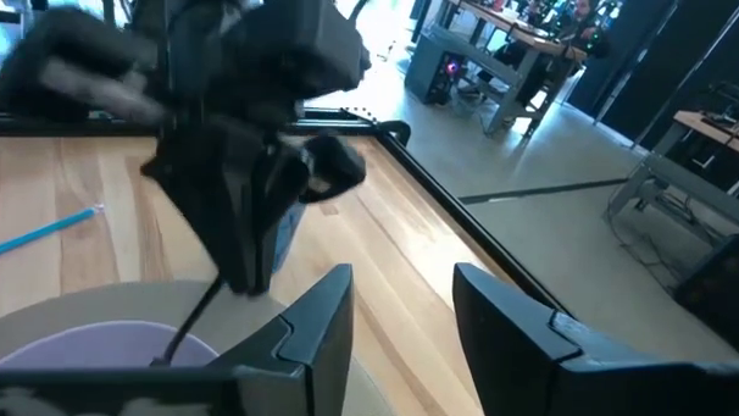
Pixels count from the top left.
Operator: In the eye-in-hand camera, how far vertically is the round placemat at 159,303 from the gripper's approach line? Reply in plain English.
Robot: Seen from the wrist camera, the round placemat at 159,303 sits off the gripper axis vertically, at 0.142 m down.
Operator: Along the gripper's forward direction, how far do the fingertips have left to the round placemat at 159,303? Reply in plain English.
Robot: In the pointing direction, the distance still to close between the jaws and the round placemat at 159,303 is 0.210 m.
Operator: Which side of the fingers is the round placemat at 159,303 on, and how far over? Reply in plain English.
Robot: The lateral offset of the round placemat at 159,303 from the gripper fingertips is 0.205 m left.
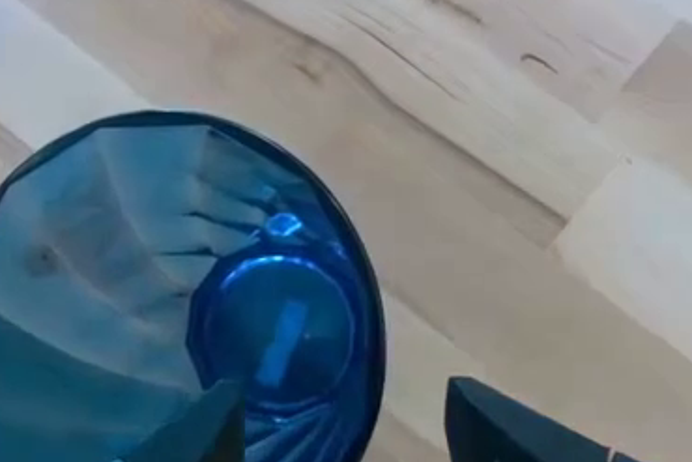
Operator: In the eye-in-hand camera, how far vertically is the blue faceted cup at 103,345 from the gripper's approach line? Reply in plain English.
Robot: Seen from the wrist camera, the blue faceted cup at 103,345 sits off the gripper axis vertically, at 0.004 m up.
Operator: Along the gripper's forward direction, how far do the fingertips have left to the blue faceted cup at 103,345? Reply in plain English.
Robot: In the pointing direction, the distance still to close between the jaws and the blue faceted cup at 103,345 is 0.020 m.
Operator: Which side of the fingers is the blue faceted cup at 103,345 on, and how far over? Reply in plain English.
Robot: The lateral offset of the blue faceted cup at 103,345 from the gripper fingertips is 0.052 m left.
